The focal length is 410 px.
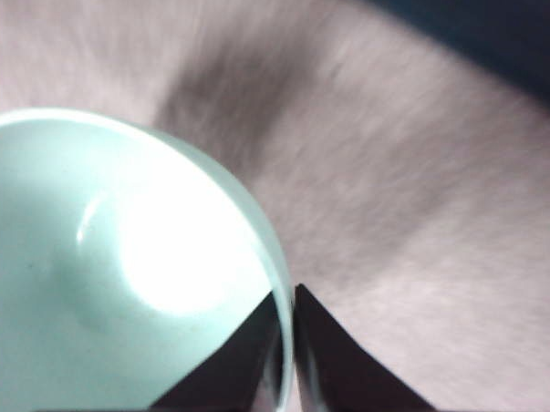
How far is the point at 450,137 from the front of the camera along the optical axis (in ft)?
0.512

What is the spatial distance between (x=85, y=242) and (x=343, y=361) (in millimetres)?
121

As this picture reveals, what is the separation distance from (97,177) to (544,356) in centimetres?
19.2

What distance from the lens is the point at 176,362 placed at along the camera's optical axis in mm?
159

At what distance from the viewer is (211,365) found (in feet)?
0.264

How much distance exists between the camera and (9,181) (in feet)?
0.433

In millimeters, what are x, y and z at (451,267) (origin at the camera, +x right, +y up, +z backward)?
(73, -26, -169)

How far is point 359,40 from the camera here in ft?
0.509

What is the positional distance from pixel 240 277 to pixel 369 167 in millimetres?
68

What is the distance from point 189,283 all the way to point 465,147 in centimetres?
12.1

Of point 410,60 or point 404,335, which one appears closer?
point 410,60

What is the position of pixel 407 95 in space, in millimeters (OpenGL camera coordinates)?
(51, 43, -156)

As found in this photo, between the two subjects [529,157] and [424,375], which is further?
[424,375]

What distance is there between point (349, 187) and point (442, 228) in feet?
0.134

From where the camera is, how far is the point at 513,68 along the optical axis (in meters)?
0.142

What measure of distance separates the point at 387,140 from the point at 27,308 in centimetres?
14.9

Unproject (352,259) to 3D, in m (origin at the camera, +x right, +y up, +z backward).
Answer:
(0.034, -0.023, -0.178)

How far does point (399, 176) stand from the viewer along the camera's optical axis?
0.165 m

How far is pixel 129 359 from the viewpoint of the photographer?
16.1 cm

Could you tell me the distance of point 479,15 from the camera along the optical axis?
5.53 inches
